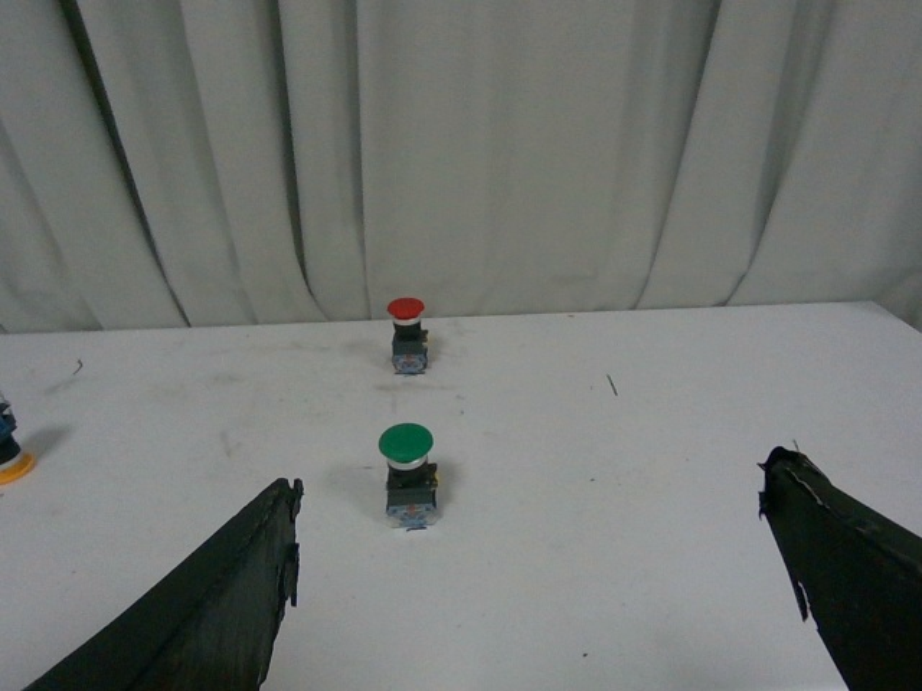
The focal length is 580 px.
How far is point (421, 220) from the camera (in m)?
0.628
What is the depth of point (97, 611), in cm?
37.8
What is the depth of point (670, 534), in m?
0.419
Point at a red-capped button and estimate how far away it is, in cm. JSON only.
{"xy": [405, 308], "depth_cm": 57.8}
